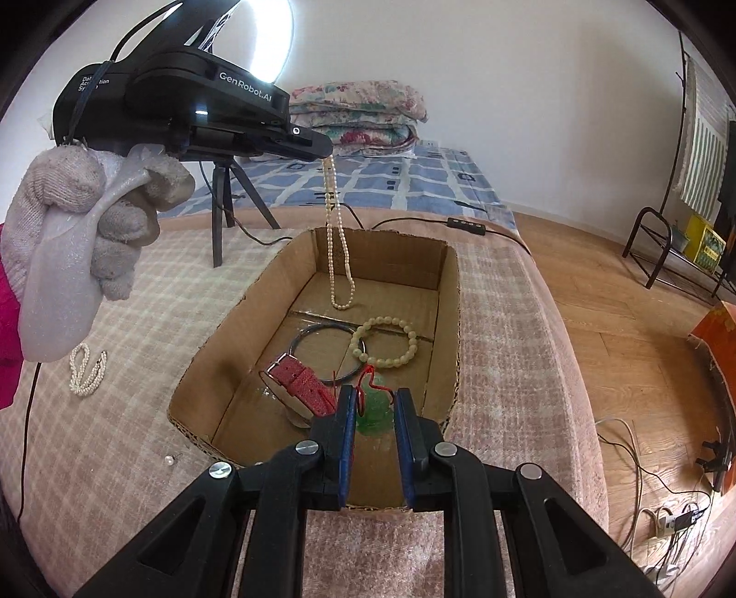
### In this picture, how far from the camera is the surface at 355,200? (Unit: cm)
59.5 cm

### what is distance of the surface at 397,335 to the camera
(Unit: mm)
273 mm

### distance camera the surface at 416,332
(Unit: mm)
274 mm

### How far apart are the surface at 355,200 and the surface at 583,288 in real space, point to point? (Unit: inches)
38.3 in

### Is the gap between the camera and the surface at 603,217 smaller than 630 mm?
no

